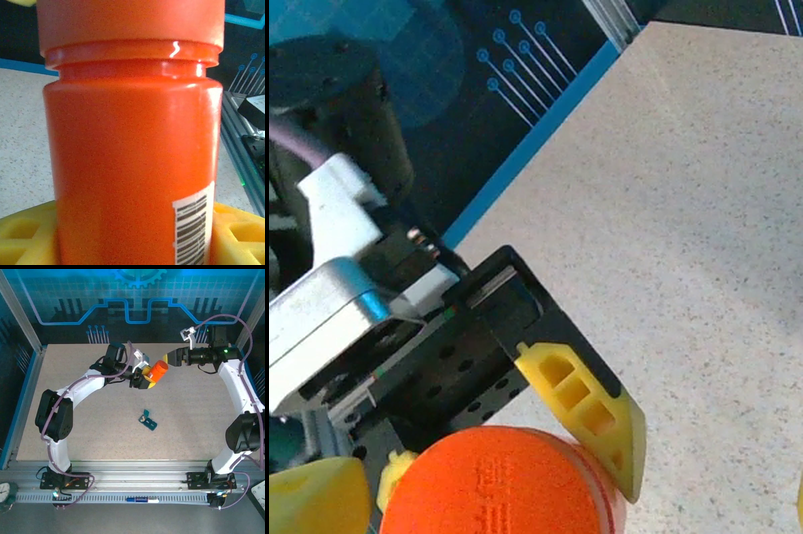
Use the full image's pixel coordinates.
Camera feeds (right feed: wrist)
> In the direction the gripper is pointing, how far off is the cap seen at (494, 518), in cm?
1.0
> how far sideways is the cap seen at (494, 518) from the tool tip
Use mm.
left: 19
